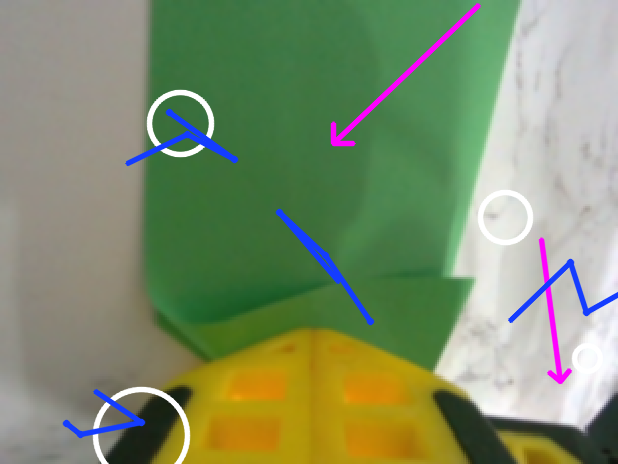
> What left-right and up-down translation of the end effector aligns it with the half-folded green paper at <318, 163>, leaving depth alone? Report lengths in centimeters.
right 0.1 and up 4.5
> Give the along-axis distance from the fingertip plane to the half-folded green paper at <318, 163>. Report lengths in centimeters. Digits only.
0.9
